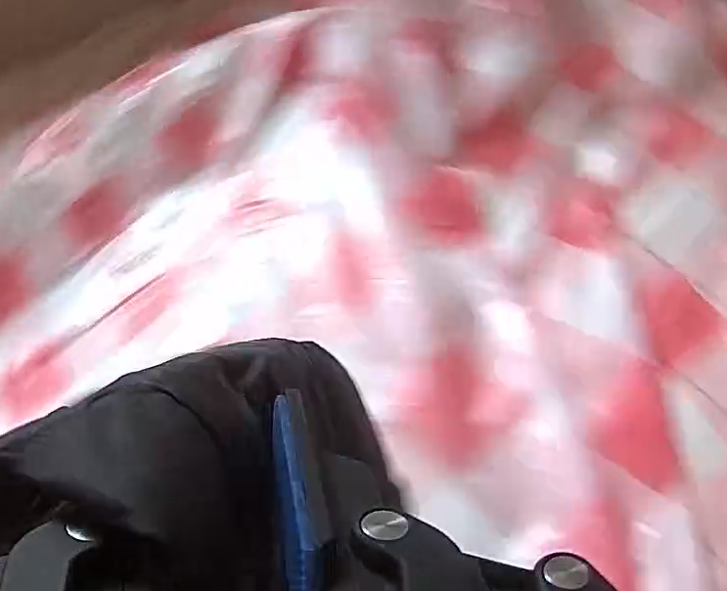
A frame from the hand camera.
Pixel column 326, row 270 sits 13 inches from the camera.
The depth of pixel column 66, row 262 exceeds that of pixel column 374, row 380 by 5 inches.
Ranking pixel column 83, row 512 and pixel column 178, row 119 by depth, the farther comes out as pixel column 178, row 119.
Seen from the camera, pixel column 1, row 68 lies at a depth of 26 inches.
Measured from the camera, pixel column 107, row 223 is 16 inches away.
